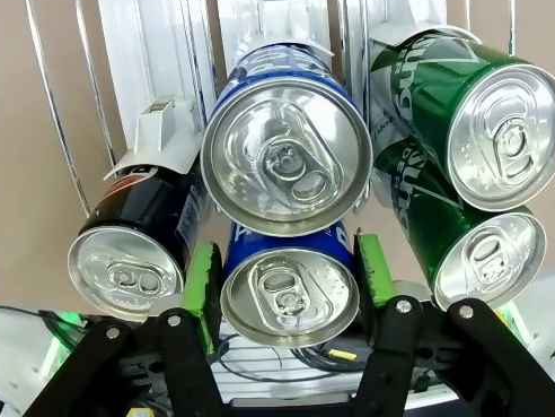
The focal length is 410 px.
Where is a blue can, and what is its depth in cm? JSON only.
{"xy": [288, 295], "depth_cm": 13.8}
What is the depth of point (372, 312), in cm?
12.0
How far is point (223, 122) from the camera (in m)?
0.123
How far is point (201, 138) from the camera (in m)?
0.244
